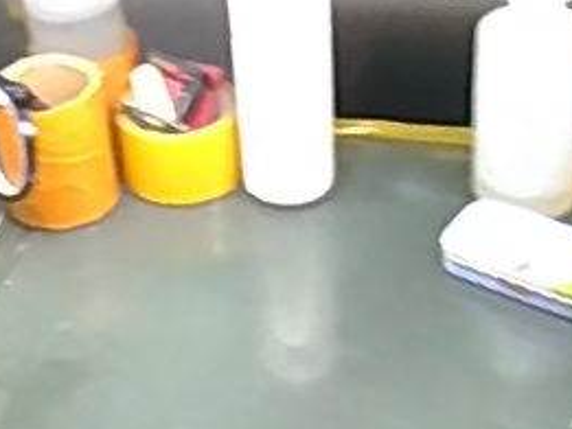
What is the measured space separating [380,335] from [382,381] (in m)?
0.032

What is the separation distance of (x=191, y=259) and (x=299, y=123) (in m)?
0.147

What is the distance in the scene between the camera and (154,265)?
944 mm

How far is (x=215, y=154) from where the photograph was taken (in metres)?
0.899

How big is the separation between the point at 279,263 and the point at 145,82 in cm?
16.8

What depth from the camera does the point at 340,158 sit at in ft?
3.032

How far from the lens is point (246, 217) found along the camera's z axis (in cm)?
93.3

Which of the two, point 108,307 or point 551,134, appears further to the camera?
point 108,307

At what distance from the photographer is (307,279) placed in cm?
91.4

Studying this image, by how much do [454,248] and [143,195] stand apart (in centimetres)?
23.2

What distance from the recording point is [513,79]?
2.731ft

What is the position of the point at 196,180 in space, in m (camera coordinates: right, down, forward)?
(-0.066, -0.025, 0.910)

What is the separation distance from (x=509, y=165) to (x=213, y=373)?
0.812 feet

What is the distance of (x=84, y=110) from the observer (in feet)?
2.802

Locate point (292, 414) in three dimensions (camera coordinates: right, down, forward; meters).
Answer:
(0.003, 0.124, 0.780)

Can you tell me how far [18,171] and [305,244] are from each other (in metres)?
0.216

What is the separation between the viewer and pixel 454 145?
976mm

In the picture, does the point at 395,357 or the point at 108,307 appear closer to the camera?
the point at 395,357

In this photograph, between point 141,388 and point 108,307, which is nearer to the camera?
point 141,388

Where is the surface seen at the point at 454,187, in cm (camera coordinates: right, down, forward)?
(12.3, -2.1, 92.3)

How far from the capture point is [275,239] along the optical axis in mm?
924
